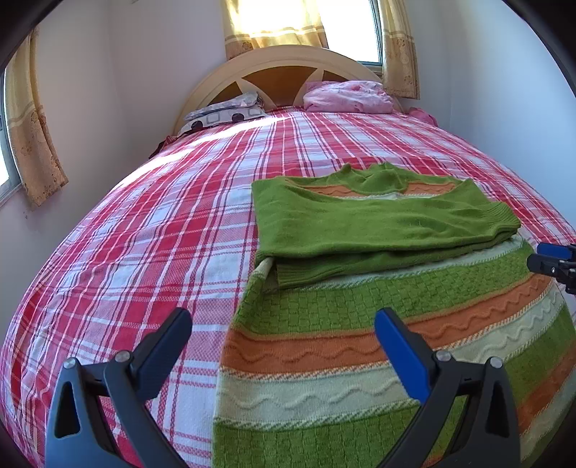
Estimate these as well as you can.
<question>How far into the scene is the spot at pixel x=466, y=228, counting from the camera?</question>
<answer>194 millimeters</answer>
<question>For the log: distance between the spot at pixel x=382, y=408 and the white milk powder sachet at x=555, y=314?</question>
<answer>I don't see any white milk powder sachet in this image.</answer>
<question>From the spot at pixel x=129, y=317, how far is the wooden headboard at x=281, y=64?</question>
<answer>1610 millimeters</answer>
<question>Give a pixel on a patterned pillow, and its distance along the optical axis in mm.</question>
<answer>x=227, y=111, 1106 millimeters</answer>
